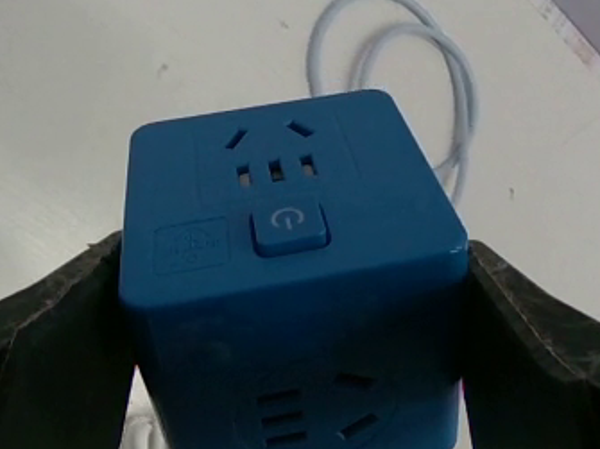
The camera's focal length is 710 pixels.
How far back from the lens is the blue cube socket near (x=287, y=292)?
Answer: 115 mm.
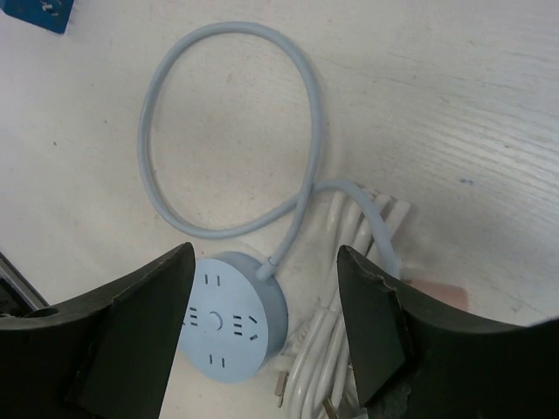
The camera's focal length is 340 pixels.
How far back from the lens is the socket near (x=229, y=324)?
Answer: 263 mm.
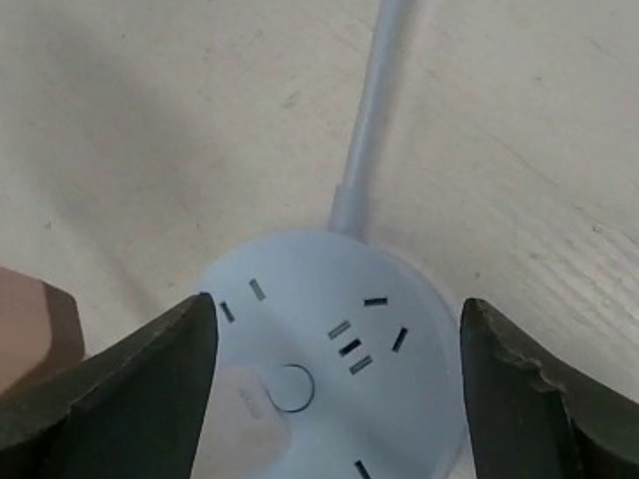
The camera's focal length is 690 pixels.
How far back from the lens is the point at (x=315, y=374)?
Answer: 213 mm.
